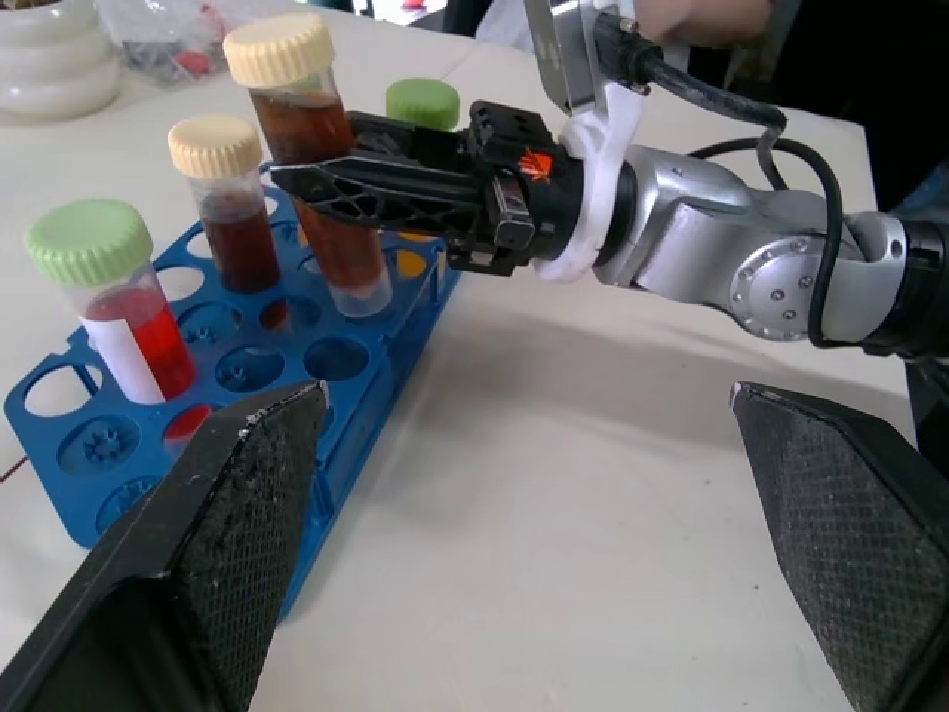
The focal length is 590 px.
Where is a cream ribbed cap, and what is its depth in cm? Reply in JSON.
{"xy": [272, 52], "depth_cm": 18.0}
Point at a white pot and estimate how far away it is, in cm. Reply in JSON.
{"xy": [61, 73], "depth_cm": 44.7}
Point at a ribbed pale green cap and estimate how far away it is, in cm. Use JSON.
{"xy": [86, 244], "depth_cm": 18.5}
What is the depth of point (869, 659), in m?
0.07
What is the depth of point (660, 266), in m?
0.24
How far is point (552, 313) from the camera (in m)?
0.35
